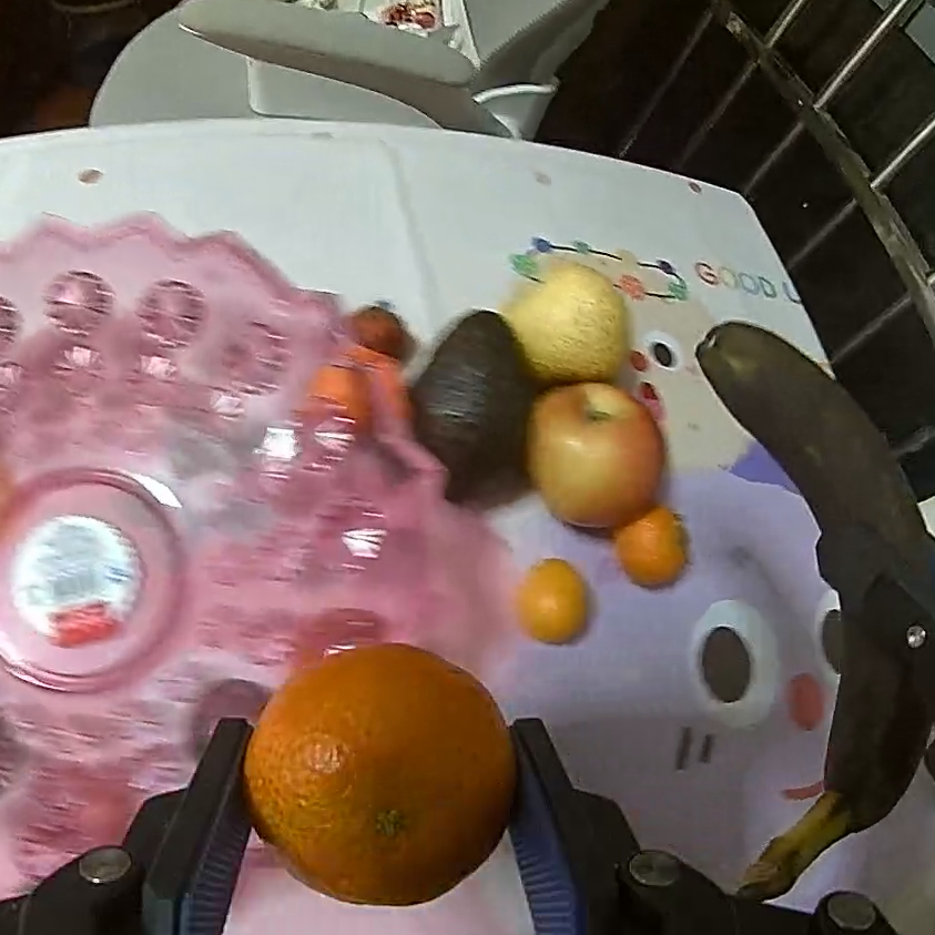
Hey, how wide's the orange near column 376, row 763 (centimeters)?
4.2 cm.
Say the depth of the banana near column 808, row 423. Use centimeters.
14.8 cm.
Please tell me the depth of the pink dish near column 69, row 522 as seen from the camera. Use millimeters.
276 mm.
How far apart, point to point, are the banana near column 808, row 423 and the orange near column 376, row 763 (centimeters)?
14.0 cm.
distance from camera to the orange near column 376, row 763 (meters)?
0.096 m.
